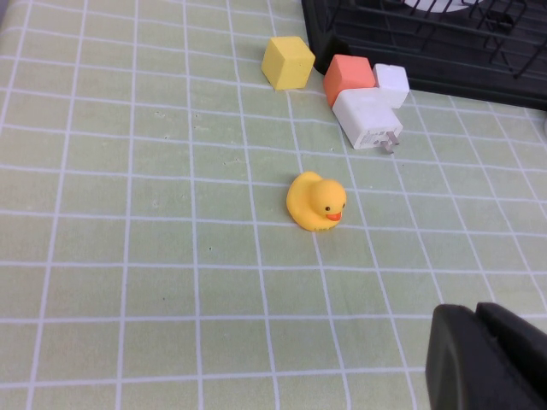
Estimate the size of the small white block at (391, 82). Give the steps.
Real span ≈ 4.4 cm
Opposite edges: (387, 65), (397, 107)
Span in the image = sqrt((397 - 387)^2 + (107 - 65)^2) = 43 px
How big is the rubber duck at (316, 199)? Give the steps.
Real span ≈ 4.3 cm
Opposite edges: (305, 229), (324, 179)
Span in the image = sqrt((324 - 305)^2 + (229 - 179)^2) = 53 px
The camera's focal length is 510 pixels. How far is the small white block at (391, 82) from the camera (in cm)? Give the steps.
Depth = focal length * real span / span in the image = 510 * 4.4 / 43 = 52.2 cm
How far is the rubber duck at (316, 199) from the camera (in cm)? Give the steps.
Depth = focal length * real span / span in the image = 510 * 4.3 / 53 = 41.4 cm
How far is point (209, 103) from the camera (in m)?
0.481
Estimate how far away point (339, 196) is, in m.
0.396
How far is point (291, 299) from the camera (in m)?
0.375
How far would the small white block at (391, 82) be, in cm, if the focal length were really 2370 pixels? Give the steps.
Depth = focal length * real span / span in the image = 2370 * 4.4 / 43 = 242.5 cm
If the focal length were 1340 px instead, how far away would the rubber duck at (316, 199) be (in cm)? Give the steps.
Depth = focal length * real span / span in the image = 1340 * 4.3 / 53 = 108.7 cm
